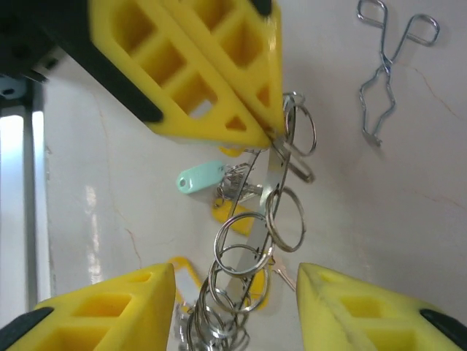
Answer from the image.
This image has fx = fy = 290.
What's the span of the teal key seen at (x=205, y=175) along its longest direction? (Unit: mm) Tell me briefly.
At its longest, the teal key seen at (x=205, y=175) measures roughly 45 mm.
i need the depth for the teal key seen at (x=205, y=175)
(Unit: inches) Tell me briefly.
From the viewpoint of this photo, the teal key seen at (x=205, y=175) is 10.1 in away.
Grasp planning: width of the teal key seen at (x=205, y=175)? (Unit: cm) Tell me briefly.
The width of the teal key seen at (x=205, y=175) is 2.2 cm.
